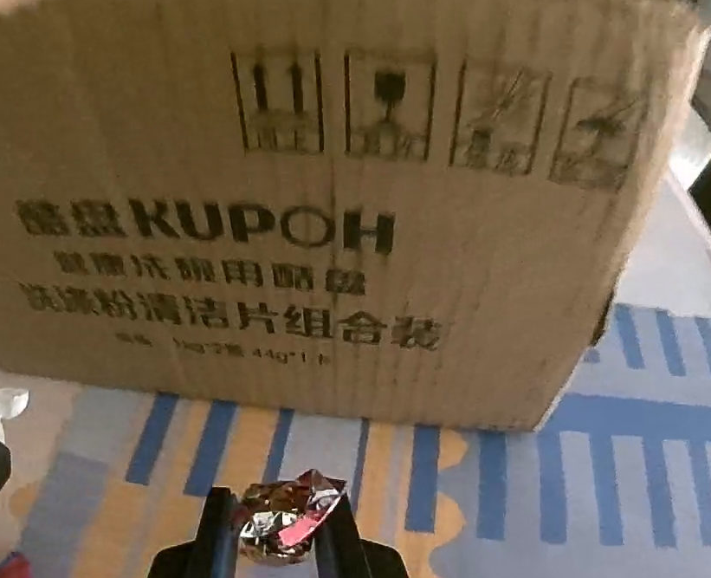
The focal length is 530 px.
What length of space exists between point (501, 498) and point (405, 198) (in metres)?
0.110

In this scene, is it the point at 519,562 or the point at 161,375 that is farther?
the point at 161,375

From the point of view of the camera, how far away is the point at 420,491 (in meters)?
0.168

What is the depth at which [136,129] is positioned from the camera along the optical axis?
0.106 metres

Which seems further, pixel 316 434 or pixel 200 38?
pixel 316 434

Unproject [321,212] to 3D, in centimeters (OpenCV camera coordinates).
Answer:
(-0.7, -1.7, 12.0)

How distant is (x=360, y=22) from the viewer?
0.087 metres

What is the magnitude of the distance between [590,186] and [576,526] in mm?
117

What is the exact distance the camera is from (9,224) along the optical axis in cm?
12.9

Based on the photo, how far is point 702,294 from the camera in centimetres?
24.3

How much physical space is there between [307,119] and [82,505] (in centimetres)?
14.8

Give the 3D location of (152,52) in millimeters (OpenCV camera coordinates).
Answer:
(-38, -48, 93)

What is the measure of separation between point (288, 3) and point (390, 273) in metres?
0.068

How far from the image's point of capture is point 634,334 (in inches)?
8.71

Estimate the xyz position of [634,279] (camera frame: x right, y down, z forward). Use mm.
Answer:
(143, -9, 247)

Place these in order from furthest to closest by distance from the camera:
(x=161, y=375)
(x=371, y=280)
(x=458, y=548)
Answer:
(x=161, y=375), (x=458, y=548), (x=371, y=280)

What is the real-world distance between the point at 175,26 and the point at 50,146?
0.047 metres

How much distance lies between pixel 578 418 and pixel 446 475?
0.060m

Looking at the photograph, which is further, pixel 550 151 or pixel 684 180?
pixel 684 180

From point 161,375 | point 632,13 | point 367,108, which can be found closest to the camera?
point 632,13

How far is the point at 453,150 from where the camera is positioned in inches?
4.10

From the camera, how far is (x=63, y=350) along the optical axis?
175 millimetres

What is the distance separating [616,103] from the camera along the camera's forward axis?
0.091m
